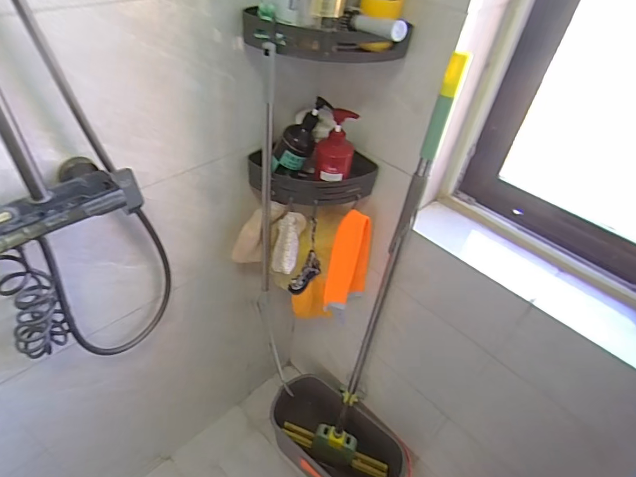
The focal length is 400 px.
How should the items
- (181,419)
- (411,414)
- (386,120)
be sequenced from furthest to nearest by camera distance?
(181,419)
(411,414)
(386,120)

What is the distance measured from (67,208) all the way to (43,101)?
0.516ft

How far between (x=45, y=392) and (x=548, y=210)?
1218mm

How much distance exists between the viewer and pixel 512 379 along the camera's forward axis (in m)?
0.90

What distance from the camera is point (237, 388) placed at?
4.809 ft

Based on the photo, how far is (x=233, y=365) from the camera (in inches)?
55.07

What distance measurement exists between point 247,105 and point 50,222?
0.43 m

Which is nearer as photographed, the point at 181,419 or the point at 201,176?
the point at 201,176

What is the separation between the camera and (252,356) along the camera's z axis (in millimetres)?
1396

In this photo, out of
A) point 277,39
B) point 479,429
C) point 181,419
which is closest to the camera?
point 277,39

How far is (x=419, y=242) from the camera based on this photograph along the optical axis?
0.91 m

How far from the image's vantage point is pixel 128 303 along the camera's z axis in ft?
2.80

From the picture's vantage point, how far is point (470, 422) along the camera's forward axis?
3.540ft

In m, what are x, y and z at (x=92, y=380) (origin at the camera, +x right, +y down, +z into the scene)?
(-0.543, 0.341, 0.917)

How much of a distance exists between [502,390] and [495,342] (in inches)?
5.62

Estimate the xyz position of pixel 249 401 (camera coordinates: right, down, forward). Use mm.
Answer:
(-272, 637, 1538)

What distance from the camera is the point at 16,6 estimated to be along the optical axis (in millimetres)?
447

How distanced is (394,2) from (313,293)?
2.094 feet

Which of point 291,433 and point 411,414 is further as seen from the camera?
point 291,433

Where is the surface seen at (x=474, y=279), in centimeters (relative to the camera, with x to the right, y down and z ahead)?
(32.2, 8.7, 85.7)

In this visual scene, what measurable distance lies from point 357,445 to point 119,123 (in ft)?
4.05

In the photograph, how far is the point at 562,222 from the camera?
3.132 ft

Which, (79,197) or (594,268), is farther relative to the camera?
(594,268)
